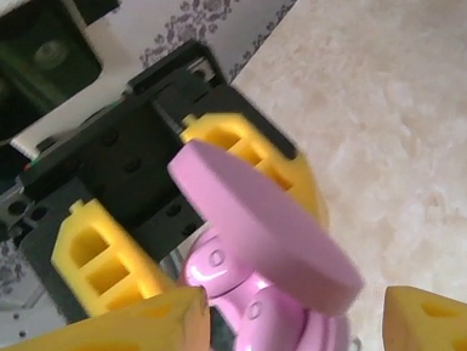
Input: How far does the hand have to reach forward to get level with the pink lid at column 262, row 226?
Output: 0.7 centimeters
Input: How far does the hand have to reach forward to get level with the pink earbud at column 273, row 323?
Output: 1.5 centimeters
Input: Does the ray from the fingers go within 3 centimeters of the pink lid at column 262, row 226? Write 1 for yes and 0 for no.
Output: 1
